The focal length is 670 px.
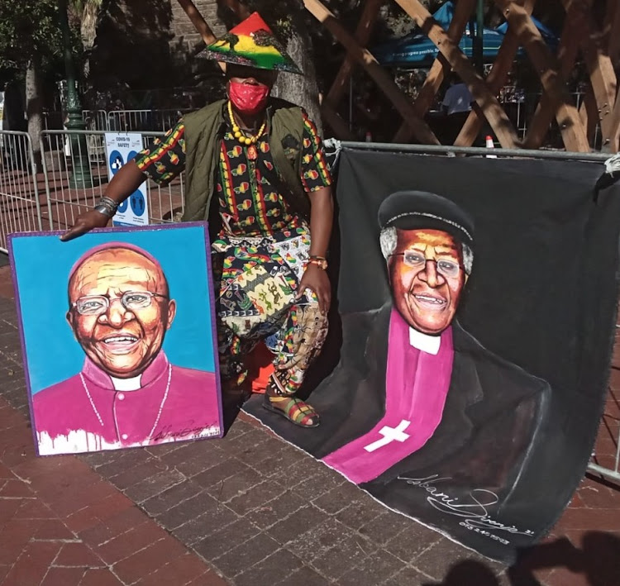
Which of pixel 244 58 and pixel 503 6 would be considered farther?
pixel 503 6

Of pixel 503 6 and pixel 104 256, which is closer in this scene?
pixel 104 256

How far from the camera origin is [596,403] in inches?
110

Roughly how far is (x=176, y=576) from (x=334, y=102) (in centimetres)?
742

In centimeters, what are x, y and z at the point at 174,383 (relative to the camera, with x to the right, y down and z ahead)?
(-72, 48, 354)

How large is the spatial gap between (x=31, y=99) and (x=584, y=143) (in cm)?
1231

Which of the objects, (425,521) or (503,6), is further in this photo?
(503,6)

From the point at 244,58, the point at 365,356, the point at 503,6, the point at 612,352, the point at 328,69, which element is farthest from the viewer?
the point at 328,69

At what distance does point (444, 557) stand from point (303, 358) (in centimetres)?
140

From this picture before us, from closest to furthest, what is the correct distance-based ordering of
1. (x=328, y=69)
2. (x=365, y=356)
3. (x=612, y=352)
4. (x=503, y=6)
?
(x=612, y=352) → (x=365, y=356) → (x=503, y=6) → (x=328, y=69)

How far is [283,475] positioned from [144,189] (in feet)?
10.1

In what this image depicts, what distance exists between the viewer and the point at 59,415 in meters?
3.49

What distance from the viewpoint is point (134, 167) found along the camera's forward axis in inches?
140

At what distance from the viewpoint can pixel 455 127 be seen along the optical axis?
1454 centimetres

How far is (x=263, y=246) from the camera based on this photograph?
375cm

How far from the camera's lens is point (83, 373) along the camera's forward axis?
3480 millimetres

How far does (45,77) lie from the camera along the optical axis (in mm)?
20172

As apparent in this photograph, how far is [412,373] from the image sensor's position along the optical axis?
3562 mm

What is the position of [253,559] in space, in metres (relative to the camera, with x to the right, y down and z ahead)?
(-0.23, 1.10, 2.75)

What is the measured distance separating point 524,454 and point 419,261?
1077 millimetres

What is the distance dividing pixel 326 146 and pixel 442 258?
3.51 feet

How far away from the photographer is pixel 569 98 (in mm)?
6840

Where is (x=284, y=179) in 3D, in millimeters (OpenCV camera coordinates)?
(-135, -605, 3562)
